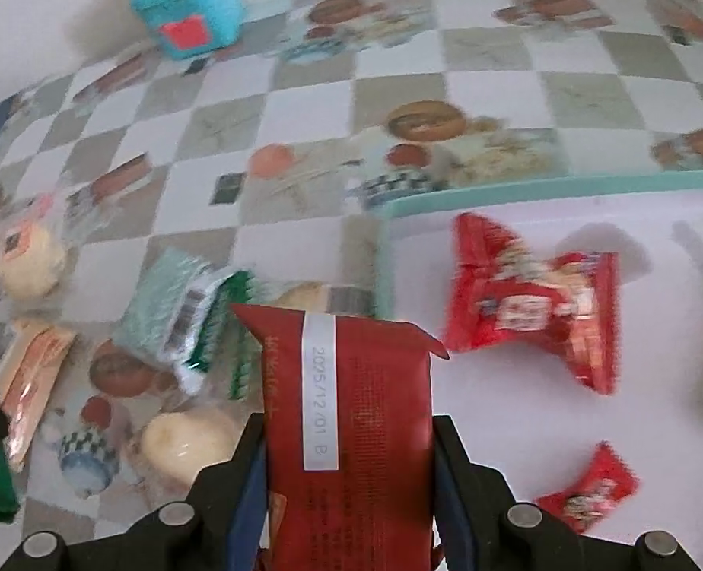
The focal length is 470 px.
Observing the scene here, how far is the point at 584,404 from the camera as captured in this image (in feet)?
0.63

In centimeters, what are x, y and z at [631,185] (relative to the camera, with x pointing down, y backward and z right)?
(-5.5, -21.3, 14.9)

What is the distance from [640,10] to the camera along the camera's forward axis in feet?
1.01

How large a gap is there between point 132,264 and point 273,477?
232 millimetres

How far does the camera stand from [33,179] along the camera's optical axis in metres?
0.37

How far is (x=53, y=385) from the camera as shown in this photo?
0.849ft

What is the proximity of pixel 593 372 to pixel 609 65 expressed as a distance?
0.25 metres

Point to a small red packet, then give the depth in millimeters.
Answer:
(590, 486), 163 millimeters

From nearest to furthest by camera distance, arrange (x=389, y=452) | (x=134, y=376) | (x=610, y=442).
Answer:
1. (x=389, y=452)
2. (x=610, y=442)
3. (x=134, y=376)

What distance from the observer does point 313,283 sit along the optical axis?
227 millimetres

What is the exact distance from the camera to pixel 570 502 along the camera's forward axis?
162 millimetres

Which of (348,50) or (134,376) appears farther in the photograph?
(348,50)

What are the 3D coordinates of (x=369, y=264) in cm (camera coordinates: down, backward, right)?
(-1.1, -25.1, 1.0)

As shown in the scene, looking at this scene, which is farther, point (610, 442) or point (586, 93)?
point (586, 93)

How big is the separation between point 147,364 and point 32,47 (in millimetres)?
477

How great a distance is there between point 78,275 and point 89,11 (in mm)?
333

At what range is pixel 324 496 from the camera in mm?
102

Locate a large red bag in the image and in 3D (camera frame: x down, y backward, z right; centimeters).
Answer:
(537, 299), at (0.5, -17.3, 7.2)

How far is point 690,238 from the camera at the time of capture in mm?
215
